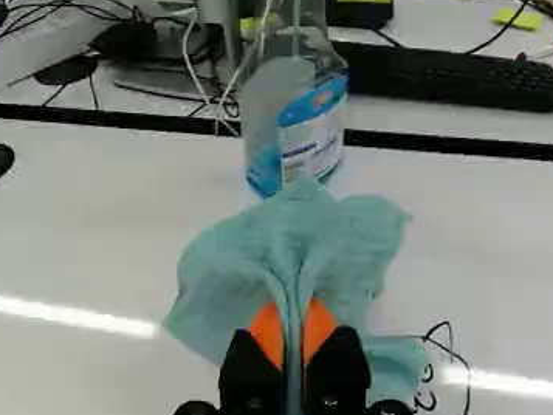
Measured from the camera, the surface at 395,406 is 11.5 centimetres away.
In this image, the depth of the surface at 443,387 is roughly 26.0 centimetres.
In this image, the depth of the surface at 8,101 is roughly 54.0 centimetres.
